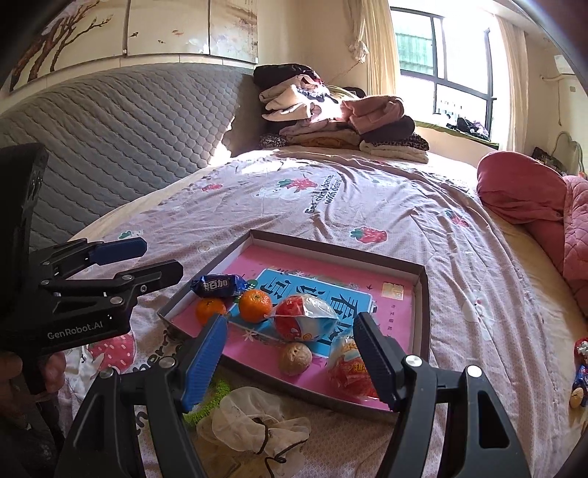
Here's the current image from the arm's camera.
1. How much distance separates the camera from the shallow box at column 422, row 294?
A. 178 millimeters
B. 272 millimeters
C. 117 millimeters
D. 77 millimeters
B. 272 millimeters
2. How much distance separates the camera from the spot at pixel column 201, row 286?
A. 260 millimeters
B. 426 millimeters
A. 260 millimeters
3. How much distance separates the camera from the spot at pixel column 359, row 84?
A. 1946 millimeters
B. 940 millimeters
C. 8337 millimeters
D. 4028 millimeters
A. 1946 millimeters
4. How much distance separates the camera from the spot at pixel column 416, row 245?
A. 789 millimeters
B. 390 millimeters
B. 390 millimeters
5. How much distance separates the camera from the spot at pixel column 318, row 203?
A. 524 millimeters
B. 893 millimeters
A. 524 millimeters
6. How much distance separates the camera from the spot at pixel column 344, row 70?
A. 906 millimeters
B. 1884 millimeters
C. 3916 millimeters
B. 1884 millimeters
